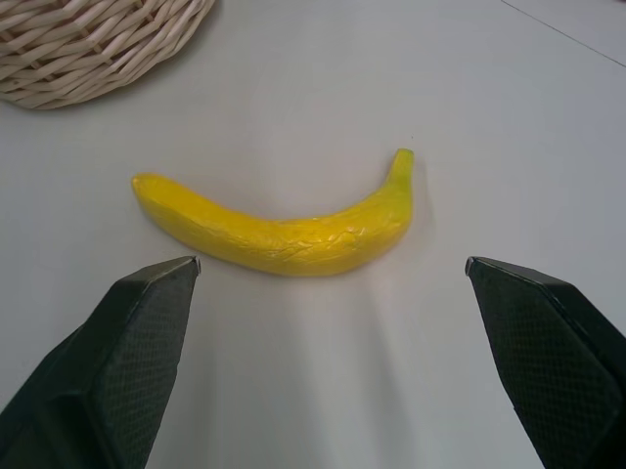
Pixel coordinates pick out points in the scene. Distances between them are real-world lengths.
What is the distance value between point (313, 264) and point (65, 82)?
0.164 metres

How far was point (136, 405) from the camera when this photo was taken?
65mm

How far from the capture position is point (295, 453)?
0.511 feet

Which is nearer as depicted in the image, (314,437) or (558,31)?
(314,437)

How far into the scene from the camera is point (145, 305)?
2.76 inches

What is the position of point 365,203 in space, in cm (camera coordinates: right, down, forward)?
(2.6, -1.4, 17.8)

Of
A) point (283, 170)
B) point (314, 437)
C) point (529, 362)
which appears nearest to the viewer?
point (529, 362)

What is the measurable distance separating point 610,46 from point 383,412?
28.8 centimetres

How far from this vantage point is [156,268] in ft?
0.281

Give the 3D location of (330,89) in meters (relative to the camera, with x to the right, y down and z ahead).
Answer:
(0.013, -0.092, 0.246)

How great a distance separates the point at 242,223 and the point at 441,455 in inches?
4.88

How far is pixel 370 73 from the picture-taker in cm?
25.2

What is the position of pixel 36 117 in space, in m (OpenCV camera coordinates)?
(-0.169, -0.072, 0.237)

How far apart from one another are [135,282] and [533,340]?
0.251ft

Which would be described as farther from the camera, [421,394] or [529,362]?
[421,394]

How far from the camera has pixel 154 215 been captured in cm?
18.6

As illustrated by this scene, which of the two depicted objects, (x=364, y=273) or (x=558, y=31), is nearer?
(x=364, y=273)

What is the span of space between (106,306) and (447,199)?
6.99 inches

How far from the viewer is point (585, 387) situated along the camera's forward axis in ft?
0.198

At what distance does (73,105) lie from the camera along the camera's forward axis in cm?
23.9

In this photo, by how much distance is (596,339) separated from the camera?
61 millimetres

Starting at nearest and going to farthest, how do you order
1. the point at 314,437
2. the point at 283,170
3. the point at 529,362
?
the point at 529,362, the point at 314,437, the point at 283,170

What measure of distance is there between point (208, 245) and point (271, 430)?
8.4 cm
